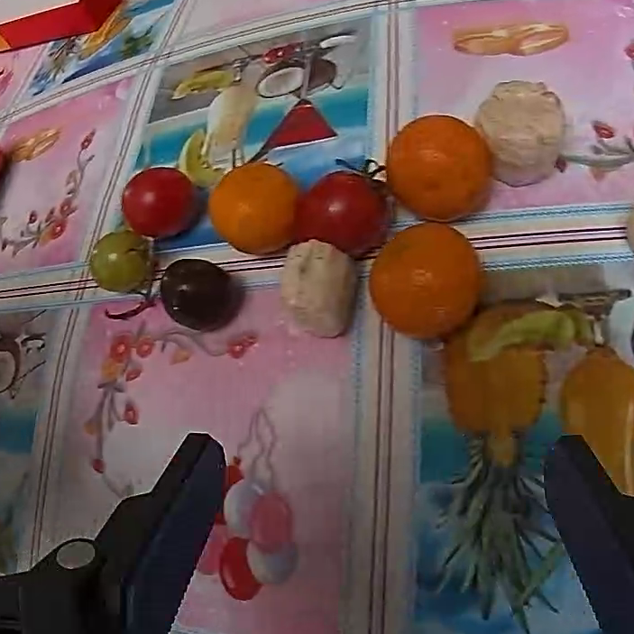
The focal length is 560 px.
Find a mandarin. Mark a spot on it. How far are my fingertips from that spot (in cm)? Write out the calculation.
Where the fingertips would meet: pixel (386, 449), depth ≈ 12.9 cm
Mandarin: pixel (425, 278), depth ≈ 15.9 cm
Ahead = object depth − fingertip depth = 15.9 − 12.9 = 3.0 cm
Right of the fingertips ≈ 1.1 cm
Down from the fingertips ≈ -4.2 cm
Straight-line distance = √(ahead² + right² + down²) = √(3.0² + 1.1² + (-4.2)²) = 5.3 cm
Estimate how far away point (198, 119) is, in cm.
25.6
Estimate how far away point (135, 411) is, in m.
0.194
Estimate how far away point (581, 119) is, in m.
0.205
